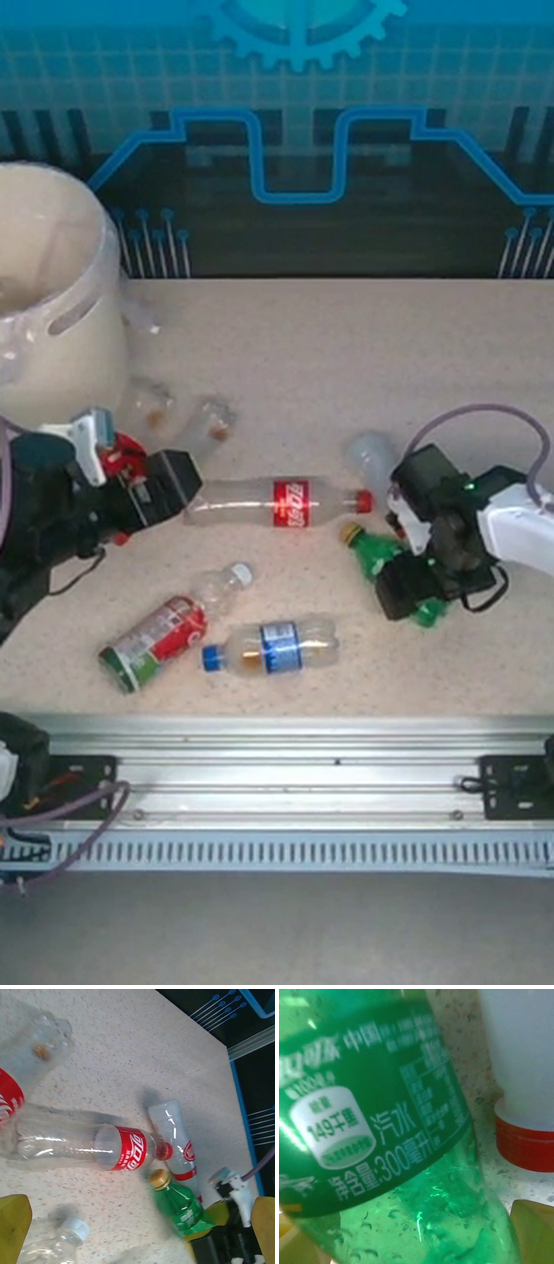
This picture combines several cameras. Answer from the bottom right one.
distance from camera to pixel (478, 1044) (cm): 8.6
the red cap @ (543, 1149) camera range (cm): 6.8
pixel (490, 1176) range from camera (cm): 10.7
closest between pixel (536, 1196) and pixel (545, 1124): pixel (545, 1124)
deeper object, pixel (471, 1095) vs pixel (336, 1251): pixel (471, 1095)
